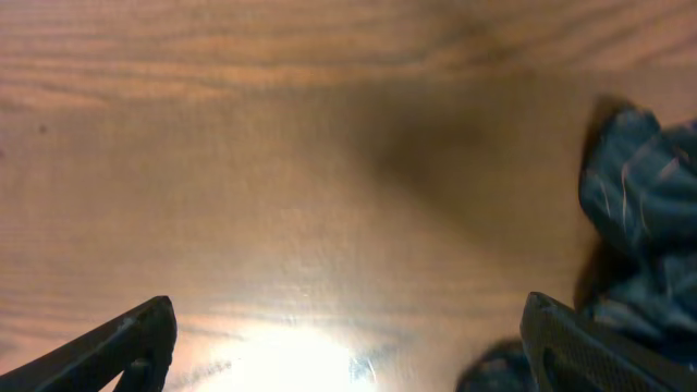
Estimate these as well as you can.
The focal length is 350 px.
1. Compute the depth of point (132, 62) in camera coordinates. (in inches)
10.9 inches or so.
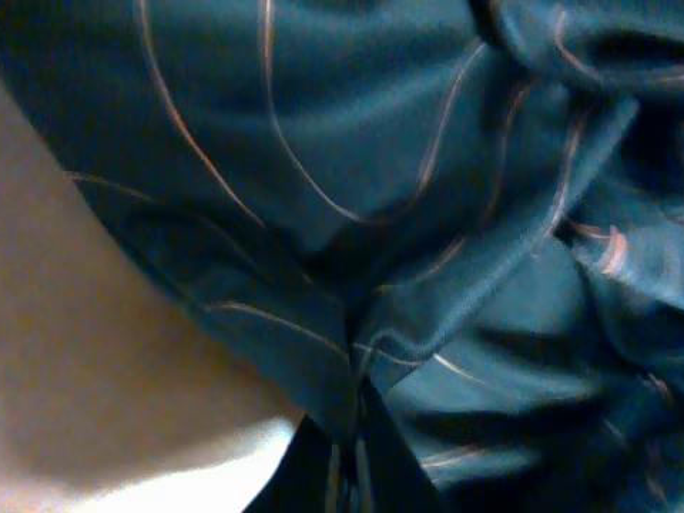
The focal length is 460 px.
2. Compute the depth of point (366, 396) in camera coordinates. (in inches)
3.2 inches or so.
